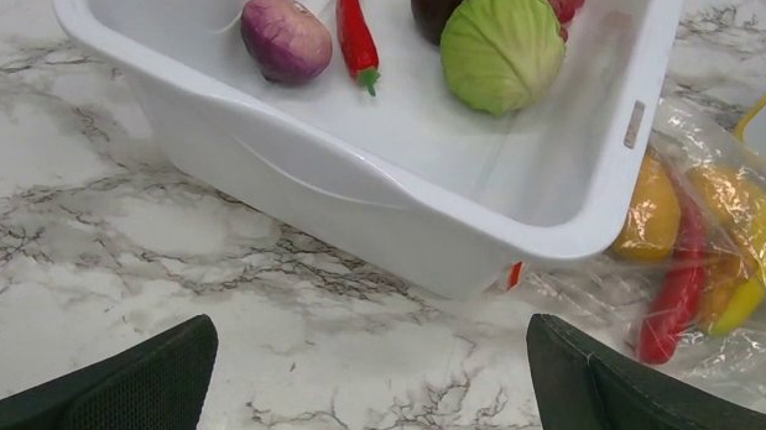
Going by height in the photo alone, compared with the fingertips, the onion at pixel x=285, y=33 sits higher.
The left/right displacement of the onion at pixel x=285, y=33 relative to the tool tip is 7.3 centimetres to the left.
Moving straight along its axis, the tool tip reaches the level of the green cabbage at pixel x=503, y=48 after 29.8 centimetres.
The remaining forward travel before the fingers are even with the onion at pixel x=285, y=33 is 30.2 centimetres.
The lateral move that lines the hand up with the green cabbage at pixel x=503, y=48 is 9.0 centimetres to the right.
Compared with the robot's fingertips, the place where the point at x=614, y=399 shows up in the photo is lower.
